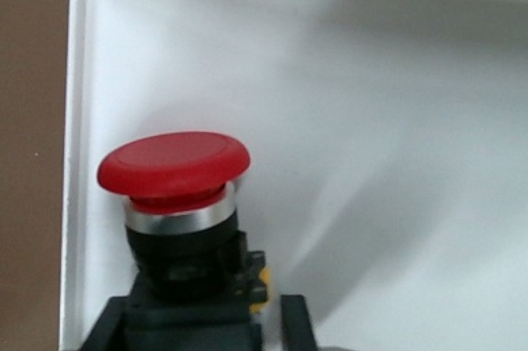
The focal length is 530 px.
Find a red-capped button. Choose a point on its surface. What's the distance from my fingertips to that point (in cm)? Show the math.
Where the fingertips would meet: at (206, 321), depth ≈ 16.4 cm
Red-capped button: at (173, 172), depth ≈ 12.7 cm
Ahead = object depth - fingertip depth = 12.7 - 16.4 = -3.7 cm
Right of the fingertips ≈ -0.6 cm
Down from the fingertips ≈ -5.0 cm
Straight-line distance = sqrt(ahead^2 + right^2 + down^2) = sqrt((-3.7)^2 + (-0.6)^2 + (-5.0)^2) = 6.2 cm
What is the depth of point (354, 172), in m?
0.152
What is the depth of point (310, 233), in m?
0.157
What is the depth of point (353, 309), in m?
0.163
